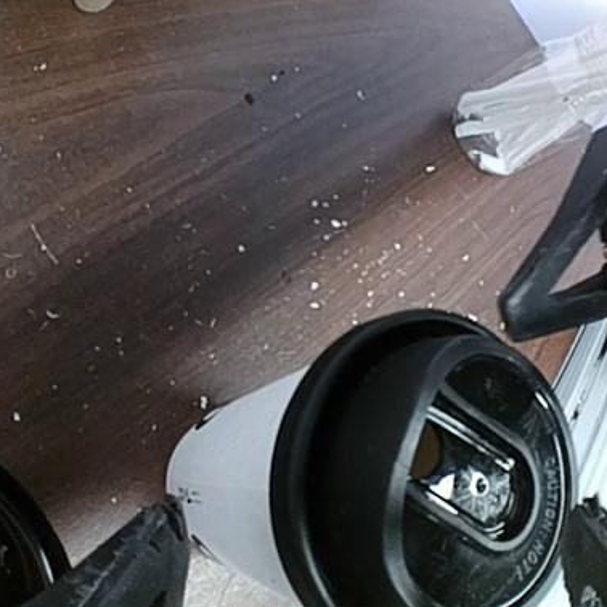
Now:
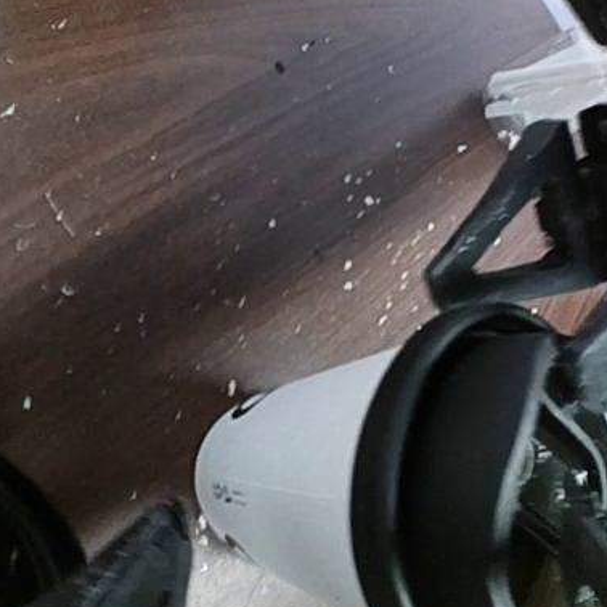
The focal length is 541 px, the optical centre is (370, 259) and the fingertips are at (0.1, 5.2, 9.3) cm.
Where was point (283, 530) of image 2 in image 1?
[228, 524]
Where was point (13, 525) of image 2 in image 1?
[4, 525]
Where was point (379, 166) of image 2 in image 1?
[346, 189]
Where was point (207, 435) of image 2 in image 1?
[178, 444]
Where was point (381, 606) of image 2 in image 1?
[298, 581]
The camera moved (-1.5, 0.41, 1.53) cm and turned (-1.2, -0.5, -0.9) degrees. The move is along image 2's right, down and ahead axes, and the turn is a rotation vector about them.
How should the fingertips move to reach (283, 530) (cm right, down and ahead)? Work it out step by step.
In image 1: (228, 524)
Lens distortion: too large to triangulate
Depth by eye ≈ 10.7 cm
Right of the camera ≈ -1.9 cm
Down from the camera ≈ 5.9 cm
Offset = (right, down, depth) - fingertips = (-1.9, 5.9, 10.7) - (0.1, 5.2, 9.3) = (-2.0, 0.7, 1.4) cm
Between the fingers? maybe
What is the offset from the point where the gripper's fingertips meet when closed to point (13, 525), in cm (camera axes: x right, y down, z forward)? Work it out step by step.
In image 1: (4, 525)
Lens distortion: too large to triangulate
Depth by eye ≈ 9.3 cm
Right of the camera ≈ -8.1 cm
Down from the camera ≈ 6.0 cm
Offset = (right, down, depth) - fingertips = (-8.1, 6.0, 9.3) - (0.1, 5.2, 9.3) = (-8.2, 0.8, 0.0) cm
Between the fingers? no
